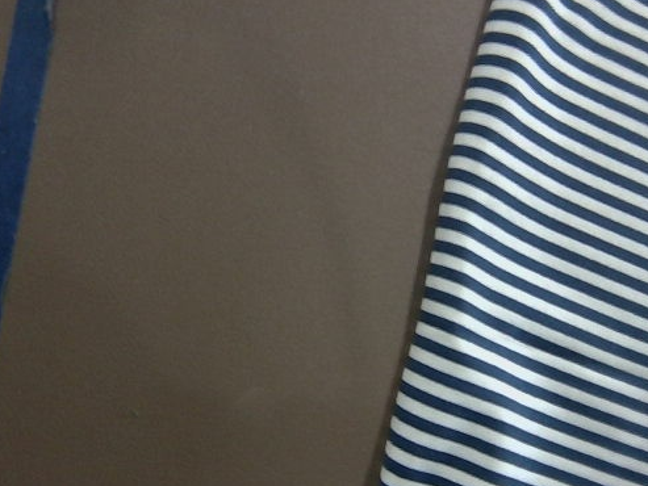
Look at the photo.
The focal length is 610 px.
From where this photo was taken, how far away is point (x=130, y=141)? No need to be exact.
=> 16 cm
Point (x=95, y=381) — depth? No need to be exact.
=> 16 cm
please estimate depth for point (x=434, y=225)
No need to be exact.
=> 17 cm
does point (x=199, y=468) sit further than 7 cm away from the lens
(Y/N)
=> Y
Give an estimate of the distance between point (x=283, y=154) and point (x=434, y=225). No need to be exact.
=> 5 cm
From the camera, how far is point (x=283, y=154)? No need to be exact.
=> 16 cm
In this picture, how far from the camera is point (x=329, y=117)? No need to be exact.
=> 16 cm
